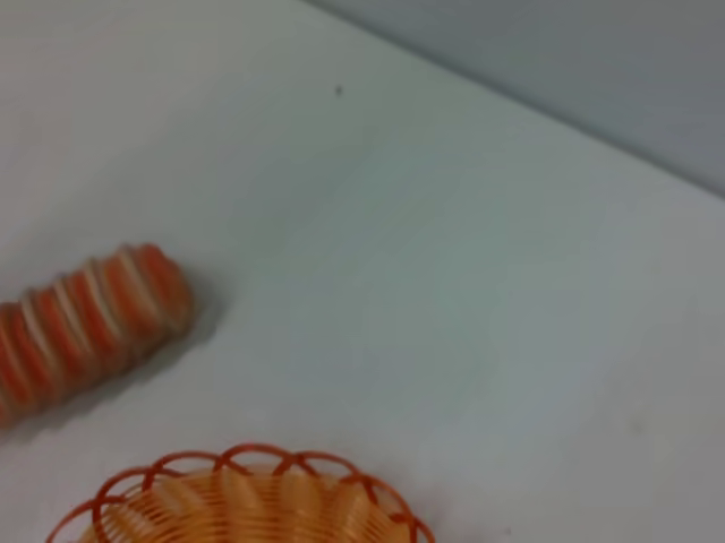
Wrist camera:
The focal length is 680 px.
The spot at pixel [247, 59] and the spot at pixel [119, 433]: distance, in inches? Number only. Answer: 11.0
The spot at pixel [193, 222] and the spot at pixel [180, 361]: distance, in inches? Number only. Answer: 3.7
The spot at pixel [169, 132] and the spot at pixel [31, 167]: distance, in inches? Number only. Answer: 3.8
